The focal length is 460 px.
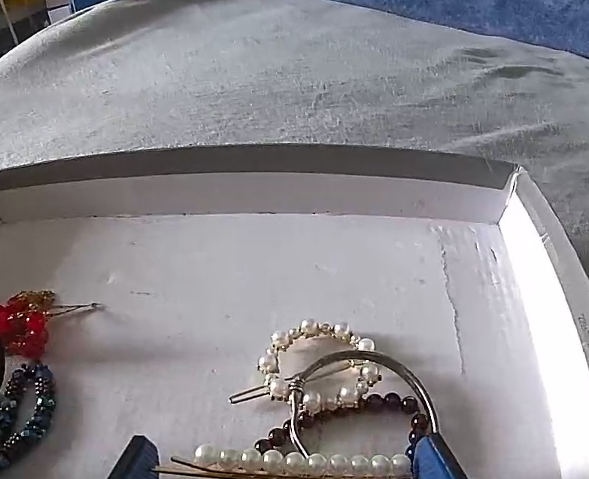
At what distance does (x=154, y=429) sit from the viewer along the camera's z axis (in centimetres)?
13.9

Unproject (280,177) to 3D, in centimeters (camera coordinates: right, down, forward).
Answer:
(-0.6, -2.9, 21.5)

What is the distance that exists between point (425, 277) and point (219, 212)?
0.104m

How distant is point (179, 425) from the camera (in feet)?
0.460

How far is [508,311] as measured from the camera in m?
0.171

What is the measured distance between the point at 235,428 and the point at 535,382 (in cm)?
10.8

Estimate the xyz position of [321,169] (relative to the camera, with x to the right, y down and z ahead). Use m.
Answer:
(0.012, -0.032, 0.210)

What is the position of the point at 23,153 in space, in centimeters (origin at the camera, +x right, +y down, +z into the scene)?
(-21.3, -7.8, 32.3)

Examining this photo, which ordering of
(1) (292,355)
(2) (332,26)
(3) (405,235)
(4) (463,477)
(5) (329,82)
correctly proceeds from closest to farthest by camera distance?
(4) (463,477) < (1) (292,355) < (3) (405,235) < (5) (329,82) < (2) (332,26)

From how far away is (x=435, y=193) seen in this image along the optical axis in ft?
0.684

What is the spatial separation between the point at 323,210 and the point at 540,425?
13.5 cm

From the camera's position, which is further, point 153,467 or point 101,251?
point 101,251

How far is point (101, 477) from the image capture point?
125mm

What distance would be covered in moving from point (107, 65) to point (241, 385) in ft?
1.490

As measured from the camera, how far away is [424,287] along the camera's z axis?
184mm

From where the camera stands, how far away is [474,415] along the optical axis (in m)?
0.138

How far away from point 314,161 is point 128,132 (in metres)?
0.182

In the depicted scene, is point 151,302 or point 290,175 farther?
point 290,175

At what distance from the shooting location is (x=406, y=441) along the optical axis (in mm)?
131

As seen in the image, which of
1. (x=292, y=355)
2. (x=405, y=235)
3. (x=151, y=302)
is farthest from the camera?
(x=405, y=235)

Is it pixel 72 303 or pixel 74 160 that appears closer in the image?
pixel 72 303

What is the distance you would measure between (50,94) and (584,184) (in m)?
0.481

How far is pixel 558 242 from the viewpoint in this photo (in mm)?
157
